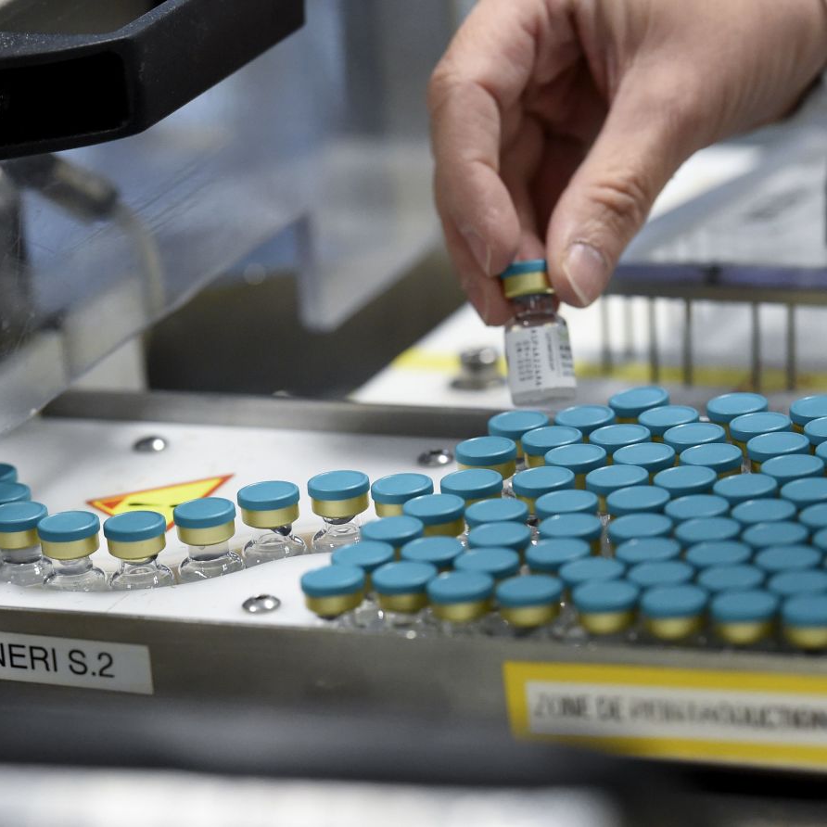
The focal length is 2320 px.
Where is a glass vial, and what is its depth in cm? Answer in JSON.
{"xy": [537, 337], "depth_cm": 61.8}
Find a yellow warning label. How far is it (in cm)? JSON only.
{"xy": [159, 497], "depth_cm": 60.3}
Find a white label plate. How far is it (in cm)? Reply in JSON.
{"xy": [57, 660], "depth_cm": 54.1}
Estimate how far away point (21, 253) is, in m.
0.610
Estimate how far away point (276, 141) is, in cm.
75.1
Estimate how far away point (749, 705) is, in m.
0.490
